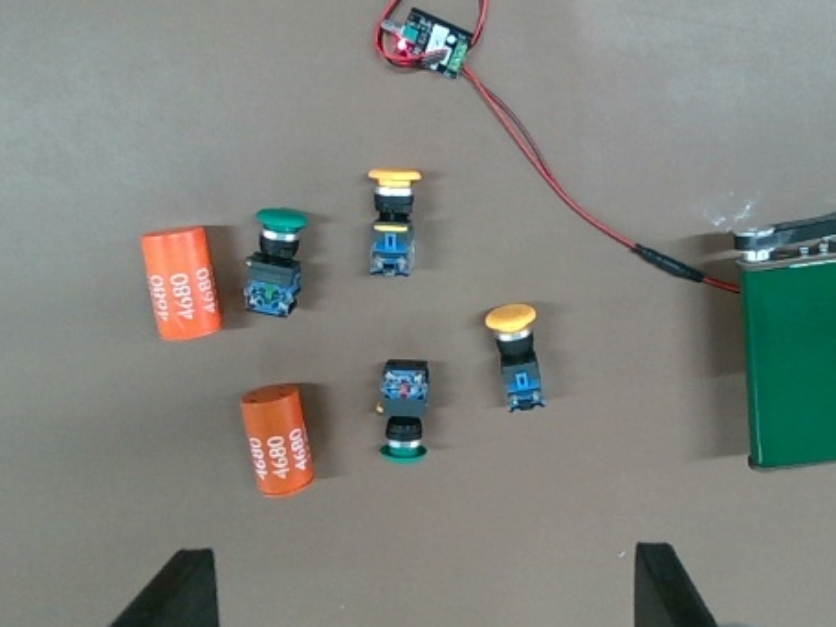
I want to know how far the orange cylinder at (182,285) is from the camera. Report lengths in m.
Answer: about 0.527 m
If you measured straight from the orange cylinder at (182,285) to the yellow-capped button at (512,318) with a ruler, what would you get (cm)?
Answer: about 24.7 cm
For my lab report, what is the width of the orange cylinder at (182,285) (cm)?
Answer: about 4.6 cm
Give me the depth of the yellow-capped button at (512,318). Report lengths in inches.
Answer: about 21.2 in
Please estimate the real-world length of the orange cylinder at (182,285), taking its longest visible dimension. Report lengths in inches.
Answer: about 3.2 in
